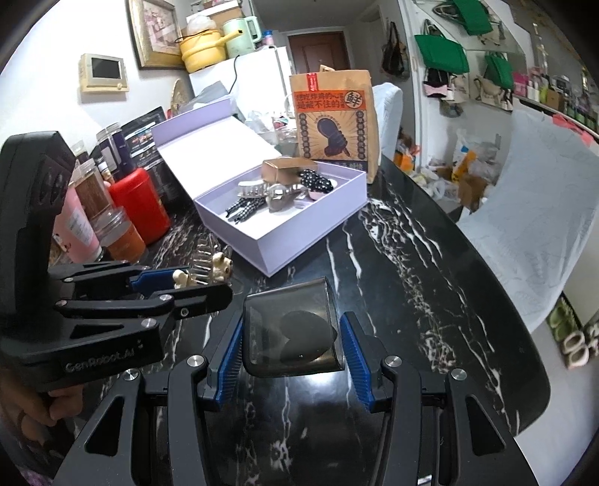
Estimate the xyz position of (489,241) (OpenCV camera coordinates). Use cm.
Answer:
(63.6, -4.5, 55.8)

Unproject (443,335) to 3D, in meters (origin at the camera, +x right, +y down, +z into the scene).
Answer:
(0.146, 0.079, 0.184)

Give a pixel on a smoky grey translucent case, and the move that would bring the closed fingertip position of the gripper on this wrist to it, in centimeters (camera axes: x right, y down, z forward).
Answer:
(290, 332), offset (-0.3, -0.3, -3.2)

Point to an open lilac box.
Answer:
(310, 228)

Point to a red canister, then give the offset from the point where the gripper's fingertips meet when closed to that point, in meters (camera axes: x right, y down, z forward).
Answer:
[140, 203], offset (-0.310, -0.139, 0.248)

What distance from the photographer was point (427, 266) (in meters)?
0.253

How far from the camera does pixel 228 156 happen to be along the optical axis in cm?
45.6

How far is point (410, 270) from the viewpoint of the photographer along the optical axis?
0.834 ft

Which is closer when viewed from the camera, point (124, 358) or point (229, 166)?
point (124, 358)

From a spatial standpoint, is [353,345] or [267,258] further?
[267,258]

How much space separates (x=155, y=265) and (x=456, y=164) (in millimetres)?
2247

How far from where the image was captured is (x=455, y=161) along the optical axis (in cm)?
159.1

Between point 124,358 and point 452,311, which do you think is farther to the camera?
point 452,311

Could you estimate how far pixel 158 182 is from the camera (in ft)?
1.544

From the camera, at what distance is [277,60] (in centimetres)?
82.6

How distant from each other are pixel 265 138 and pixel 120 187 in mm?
361

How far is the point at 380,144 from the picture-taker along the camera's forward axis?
60.4 cm

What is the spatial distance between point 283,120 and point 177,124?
0.485m

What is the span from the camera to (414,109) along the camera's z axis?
151.8 centimetres

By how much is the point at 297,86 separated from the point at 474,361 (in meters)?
0.496
